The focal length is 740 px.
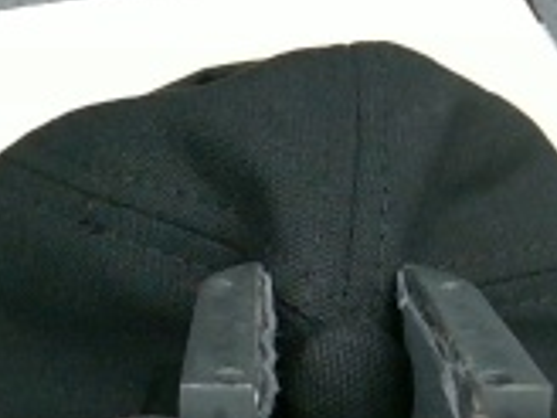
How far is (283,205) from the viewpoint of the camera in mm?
122

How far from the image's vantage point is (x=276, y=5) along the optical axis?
20.67 inches

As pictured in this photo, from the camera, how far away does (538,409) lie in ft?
0.245

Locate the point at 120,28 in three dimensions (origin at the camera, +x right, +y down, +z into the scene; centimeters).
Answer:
(-10.2, -11.4, 48.4)

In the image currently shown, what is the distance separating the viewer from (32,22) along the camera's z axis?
0.472 meters

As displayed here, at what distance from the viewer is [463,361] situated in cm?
8.1

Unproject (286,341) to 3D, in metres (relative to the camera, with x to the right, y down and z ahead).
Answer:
(0.001, 0.020, 0.110)

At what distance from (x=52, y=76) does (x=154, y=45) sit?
0.069 meters

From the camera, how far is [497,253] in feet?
0.468

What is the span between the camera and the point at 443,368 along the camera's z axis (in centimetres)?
8.4

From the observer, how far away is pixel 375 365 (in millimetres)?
103

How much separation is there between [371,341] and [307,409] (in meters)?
0.014

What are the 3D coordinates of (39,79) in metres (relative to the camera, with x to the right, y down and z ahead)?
(-0.145, -0.077, 0.453)

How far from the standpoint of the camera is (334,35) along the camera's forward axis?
0.525 meters
